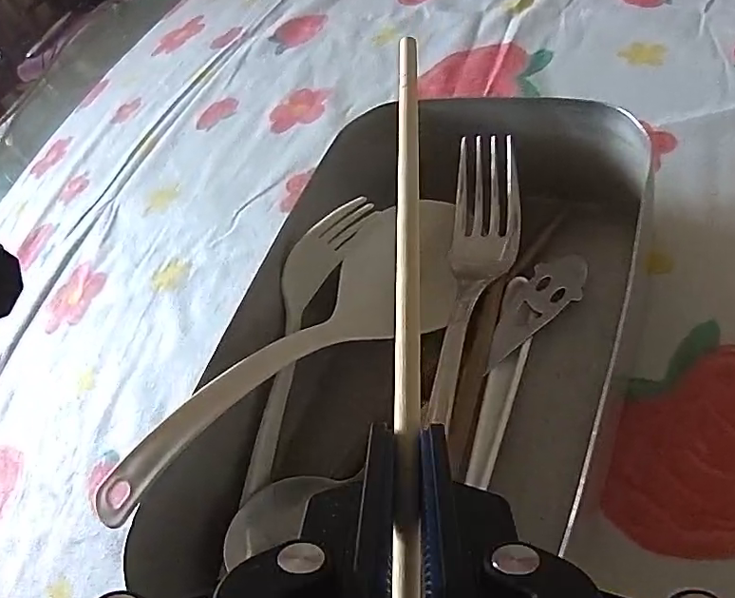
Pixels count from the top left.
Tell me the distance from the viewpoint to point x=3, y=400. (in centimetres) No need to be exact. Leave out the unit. 31
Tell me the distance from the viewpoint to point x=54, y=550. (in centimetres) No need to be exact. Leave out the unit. 23
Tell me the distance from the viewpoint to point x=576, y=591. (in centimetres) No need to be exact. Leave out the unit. 7
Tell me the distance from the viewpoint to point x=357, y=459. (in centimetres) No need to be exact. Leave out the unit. 20
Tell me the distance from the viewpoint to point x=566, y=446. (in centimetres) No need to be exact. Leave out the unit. 18
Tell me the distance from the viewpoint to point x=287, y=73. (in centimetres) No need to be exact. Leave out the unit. 40
